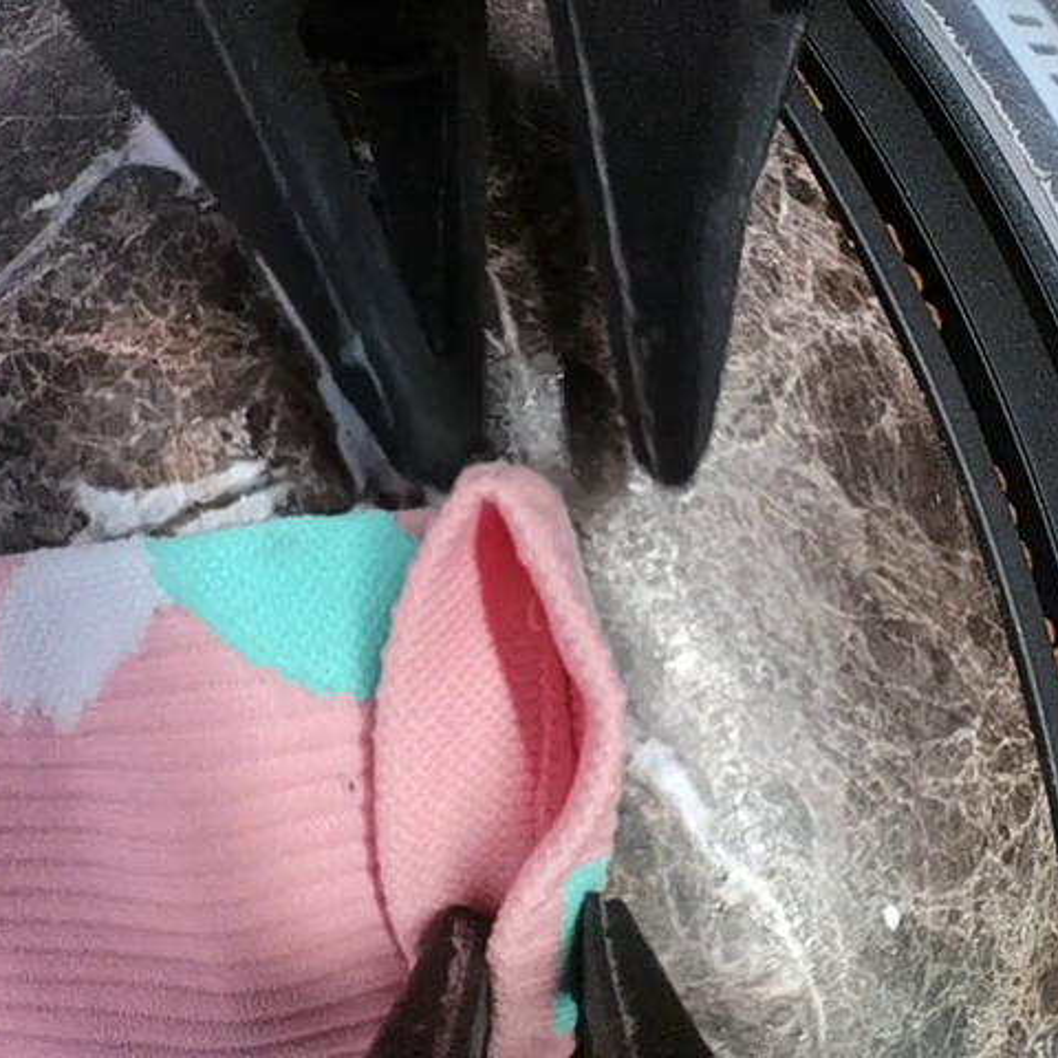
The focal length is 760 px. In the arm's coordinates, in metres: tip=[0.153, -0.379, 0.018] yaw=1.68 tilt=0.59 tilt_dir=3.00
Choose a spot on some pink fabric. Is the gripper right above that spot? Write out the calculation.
Pink fabric: at (212, 869)
Spot straight below the gripper: (527, 912)
Gap right in the picture ≈ -0.042 m
Gap up in the picture ≈ 0.010 m
Picture right, in the arm's axes = (cos(yaw), sin(yaw)) = (cos(1.68), sin(1.68)) = (-0.109, 0.994)
Picture up, in the arm's axes = (-sin(yaw), cos(yaw)) = (-0.994, -0.109)
Move = gap right · picture right + gap up · picture up = -0.042 · (-0.109, 0.994) + 0.010 · (-0.994, -0.109) = (-0.005, -0.043) m
Target = tip + move = (0.153, -0.379) + (-0.005, -0.043) = (0.148, -0.422) m
Distance to move = √((-0.005)² + (-0.043)²) = 0.043 m
Lined up (within 0.02 m)? 0.043 ≥ 0.02, so no
